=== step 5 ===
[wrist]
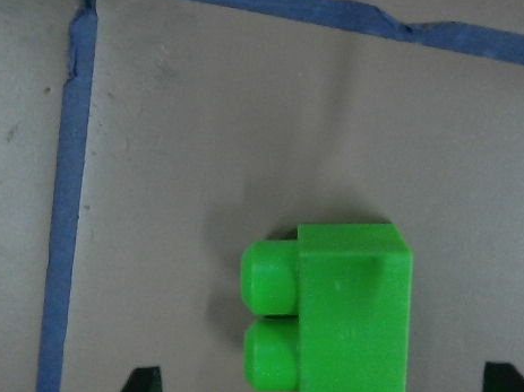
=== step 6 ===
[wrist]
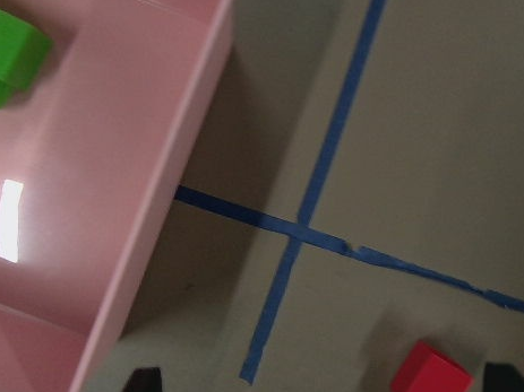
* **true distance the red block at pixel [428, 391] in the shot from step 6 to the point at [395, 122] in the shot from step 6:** 17.0 centimeters
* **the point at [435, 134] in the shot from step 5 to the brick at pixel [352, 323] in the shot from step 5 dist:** 7.6 centimeters
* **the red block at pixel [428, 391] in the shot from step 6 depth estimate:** 31.7 centimeters
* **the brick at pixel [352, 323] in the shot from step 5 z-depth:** 17.8 centimeters
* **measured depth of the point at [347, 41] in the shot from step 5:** 18.6 centimeters
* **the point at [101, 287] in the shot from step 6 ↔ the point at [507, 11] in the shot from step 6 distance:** 32.5 centimeters
